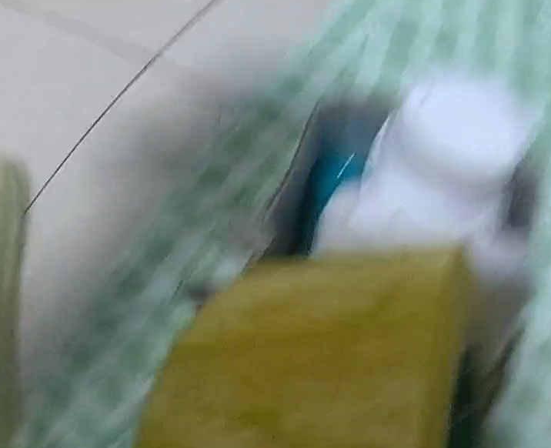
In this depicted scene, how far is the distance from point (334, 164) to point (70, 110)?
0.964 ft

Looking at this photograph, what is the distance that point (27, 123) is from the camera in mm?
411

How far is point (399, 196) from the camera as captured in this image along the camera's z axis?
0.530ft

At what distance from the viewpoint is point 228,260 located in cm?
31.5

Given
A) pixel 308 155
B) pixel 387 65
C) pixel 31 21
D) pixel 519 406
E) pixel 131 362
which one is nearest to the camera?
pixel 308 155

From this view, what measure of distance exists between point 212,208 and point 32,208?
0.536ft

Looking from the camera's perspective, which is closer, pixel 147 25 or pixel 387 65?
pixel 387 65

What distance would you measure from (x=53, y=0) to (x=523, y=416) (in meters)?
0.62

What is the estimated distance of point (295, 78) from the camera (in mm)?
363

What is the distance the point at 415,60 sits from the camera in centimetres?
34.4

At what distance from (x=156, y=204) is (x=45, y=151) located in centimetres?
13.7

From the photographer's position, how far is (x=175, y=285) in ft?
1.04

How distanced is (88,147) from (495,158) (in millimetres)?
327

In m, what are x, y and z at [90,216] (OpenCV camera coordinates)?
(-0.144, -0.010, 0.356)

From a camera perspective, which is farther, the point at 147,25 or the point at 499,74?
the point at 147,25

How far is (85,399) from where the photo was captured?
11.74 inches

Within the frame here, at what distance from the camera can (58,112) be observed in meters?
0.41

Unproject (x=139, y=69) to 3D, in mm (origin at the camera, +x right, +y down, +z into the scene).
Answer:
(-119, -142, 402)

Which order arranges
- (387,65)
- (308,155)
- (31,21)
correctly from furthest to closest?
(31,21) → (387,65) → (308,155)

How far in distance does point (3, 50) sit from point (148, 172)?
0.989 ft

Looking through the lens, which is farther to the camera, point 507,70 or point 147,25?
point 147,25

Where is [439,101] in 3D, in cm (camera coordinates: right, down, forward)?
(5.8, -4.6, 16.2)

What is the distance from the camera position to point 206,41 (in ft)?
1.31
